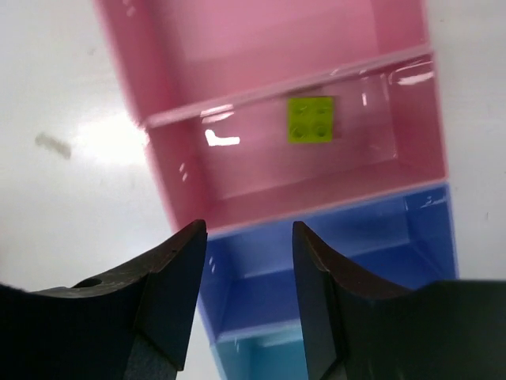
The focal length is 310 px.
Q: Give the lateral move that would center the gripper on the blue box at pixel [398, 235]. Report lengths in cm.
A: Right: 12.1 cm.
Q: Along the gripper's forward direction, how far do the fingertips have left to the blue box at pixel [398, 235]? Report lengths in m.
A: 0.056 m.
